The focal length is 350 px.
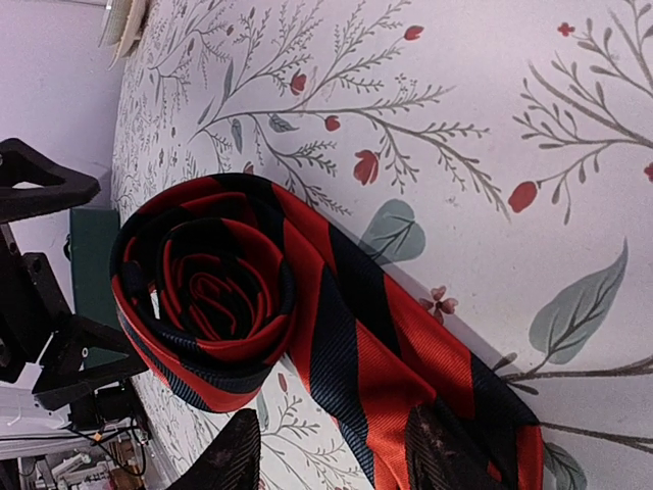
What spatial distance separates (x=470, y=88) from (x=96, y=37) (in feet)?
2.579

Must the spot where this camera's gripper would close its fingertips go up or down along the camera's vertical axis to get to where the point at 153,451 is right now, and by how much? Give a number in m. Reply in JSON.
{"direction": "down", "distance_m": 0.299}

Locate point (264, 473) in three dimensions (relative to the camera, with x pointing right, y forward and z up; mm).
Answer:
(-38, 176, -138)

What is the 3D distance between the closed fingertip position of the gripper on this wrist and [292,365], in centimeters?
5.6

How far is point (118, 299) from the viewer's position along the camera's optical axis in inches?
3.67

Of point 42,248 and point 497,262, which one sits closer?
point 497,262

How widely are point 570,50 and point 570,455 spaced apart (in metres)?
0.101

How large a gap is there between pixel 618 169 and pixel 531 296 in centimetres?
3.7

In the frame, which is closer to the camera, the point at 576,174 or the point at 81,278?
the point at 576,174

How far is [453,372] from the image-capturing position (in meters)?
0.085

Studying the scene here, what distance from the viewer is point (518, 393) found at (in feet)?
0.246

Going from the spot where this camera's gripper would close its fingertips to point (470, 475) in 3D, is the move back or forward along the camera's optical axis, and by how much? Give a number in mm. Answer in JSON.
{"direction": "back", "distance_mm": 37}

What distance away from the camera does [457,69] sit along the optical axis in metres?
0.085

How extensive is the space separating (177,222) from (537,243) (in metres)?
0.118

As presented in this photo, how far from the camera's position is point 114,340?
0.568 ft

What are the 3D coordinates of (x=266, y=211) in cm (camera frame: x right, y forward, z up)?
(-2.3, 13.2, 1.2)

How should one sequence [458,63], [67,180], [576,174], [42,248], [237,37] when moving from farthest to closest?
[42,248]
[237,37]
[67,180]
[458,63]
[576,174]

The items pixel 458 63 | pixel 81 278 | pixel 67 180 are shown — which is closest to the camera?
pixel 458 63

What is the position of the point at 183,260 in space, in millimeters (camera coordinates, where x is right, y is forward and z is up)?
(-52, 117, -7)

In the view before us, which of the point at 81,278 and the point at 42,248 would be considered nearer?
the point at 81,278

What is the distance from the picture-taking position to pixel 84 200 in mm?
109

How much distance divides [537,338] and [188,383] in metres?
0.102

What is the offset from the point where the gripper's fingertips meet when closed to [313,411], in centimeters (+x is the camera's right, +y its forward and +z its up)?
(-0.8, 4.4, -2.0)

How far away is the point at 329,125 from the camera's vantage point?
0.124 m

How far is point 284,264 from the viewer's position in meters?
0.117

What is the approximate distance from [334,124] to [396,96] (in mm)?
28

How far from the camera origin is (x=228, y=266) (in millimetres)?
123
